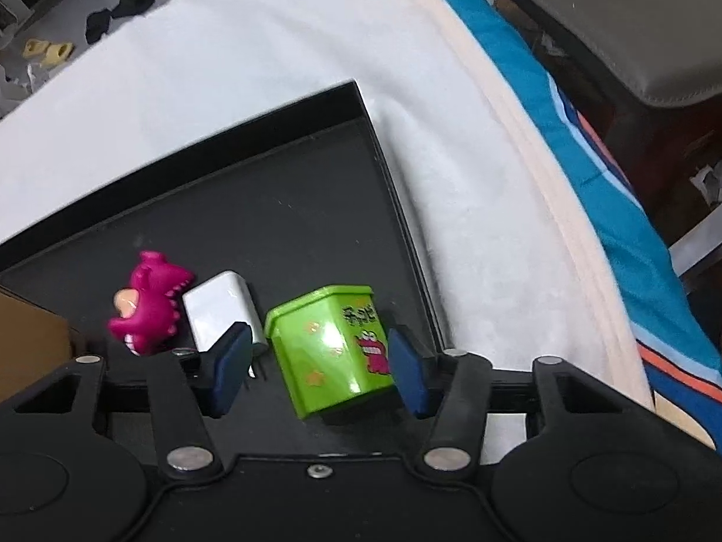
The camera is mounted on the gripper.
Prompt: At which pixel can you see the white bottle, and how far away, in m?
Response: Not found.

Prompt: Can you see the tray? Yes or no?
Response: Yes.

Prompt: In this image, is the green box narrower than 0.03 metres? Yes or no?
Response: No.

